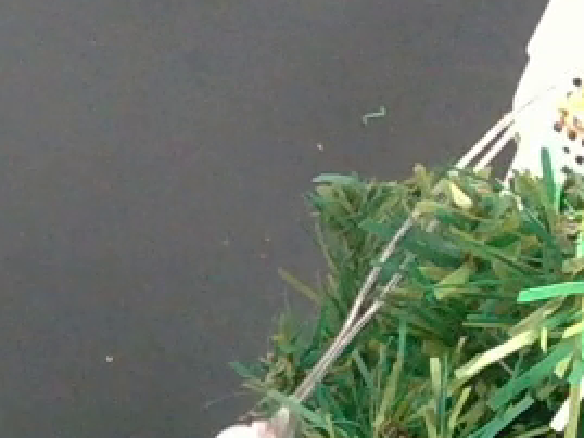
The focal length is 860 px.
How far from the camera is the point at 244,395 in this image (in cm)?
37.8

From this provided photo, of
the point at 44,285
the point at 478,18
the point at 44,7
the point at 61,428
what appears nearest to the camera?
the point at 61,428

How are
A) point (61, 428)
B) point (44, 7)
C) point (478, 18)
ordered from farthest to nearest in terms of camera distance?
point (478, 18) > point (44, 7) > point (61, 428)

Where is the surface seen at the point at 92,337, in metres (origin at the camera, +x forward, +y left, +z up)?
(0.368, 0.088, -0.052)

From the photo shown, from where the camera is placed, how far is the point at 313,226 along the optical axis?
17.37 inches

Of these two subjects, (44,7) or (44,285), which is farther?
(44,7)

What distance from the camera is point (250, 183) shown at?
439 mm

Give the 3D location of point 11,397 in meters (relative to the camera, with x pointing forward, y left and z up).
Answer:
(0.342, 0.115, -0.074)

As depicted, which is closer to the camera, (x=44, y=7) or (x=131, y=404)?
(x=131, y=404)

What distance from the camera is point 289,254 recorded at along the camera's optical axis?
424 mm

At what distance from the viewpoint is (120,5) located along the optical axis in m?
0.471

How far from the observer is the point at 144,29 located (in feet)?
1.536

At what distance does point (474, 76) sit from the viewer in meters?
0.536

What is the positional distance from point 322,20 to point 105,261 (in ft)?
0.709

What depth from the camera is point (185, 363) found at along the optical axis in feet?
1.234

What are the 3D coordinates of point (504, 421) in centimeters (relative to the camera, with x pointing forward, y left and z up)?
(13.0, -3.1, -3.0)

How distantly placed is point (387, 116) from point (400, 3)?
96 mm

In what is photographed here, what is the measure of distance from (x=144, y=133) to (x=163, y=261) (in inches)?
2.89

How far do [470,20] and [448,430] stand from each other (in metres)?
0.466

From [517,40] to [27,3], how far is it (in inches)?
12.27

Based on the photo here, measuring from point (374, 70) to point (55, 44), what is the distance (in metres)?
0.186

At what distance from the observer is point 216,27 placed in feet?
1.597
